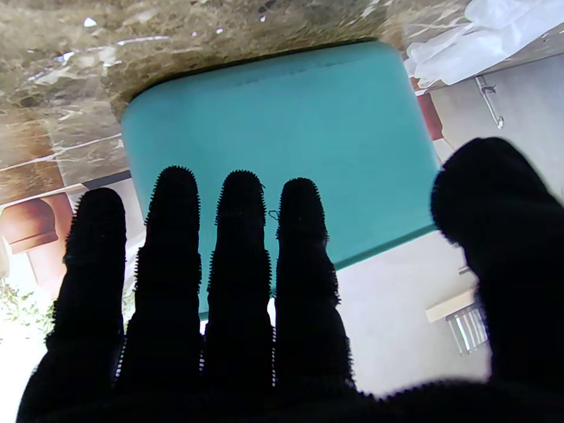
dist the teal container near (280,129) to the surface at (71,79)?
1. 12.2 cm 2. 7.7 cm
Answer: 1
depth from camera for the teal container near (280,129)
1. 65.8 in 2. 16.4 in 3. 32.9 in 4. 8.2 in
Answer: 4
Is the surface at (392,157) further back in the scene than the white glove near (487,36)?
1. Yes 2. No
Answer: 2
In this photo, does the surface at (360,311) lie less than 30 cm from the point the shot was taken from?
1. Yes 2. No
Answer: 2
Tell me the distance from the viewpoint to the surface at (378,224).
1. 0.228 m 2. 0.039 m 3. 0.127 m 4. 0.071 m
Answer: 1
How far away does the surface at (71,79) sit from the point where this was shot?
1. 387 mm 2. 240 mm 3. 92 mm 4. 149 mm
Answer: 4
